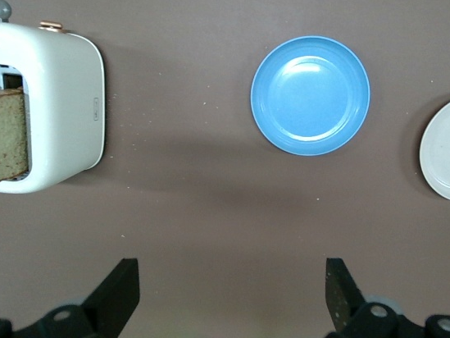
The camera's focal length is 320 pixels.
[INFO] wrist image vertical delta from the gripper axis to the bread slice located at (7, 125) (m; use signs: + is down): -0.066
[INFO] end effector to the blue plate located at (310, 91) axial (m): 0.393
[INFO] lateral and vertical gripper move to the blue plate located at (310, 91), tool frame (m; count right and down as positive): (0.107, -0.119)
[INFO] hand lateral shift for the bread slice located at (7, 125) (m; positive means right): -0.300
